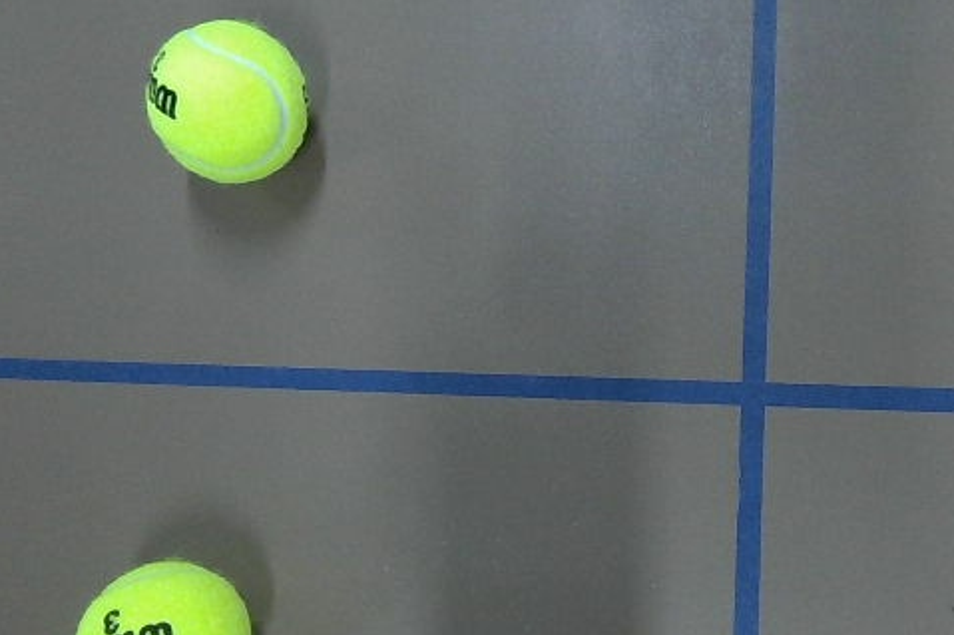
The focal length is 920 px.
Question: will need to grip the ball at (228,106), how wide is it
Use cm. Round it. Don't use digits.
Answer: seven centimetres

